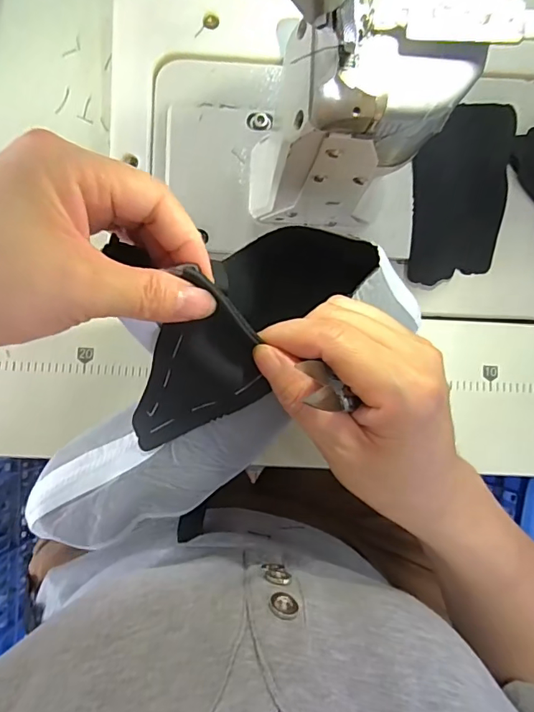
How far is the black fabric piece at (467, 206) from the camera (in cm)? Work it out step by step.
Endpoints: (470, 104), (445, 280)
True span ≈ 12.9 cm
Span in pixels = √((470 - 445)² + (280 - 104)²) = 178 px
Focal length ≈ 480 px
Depth = focal length · true span / span in pixels = 480 · 12.9 / 178 = 34.8 cm
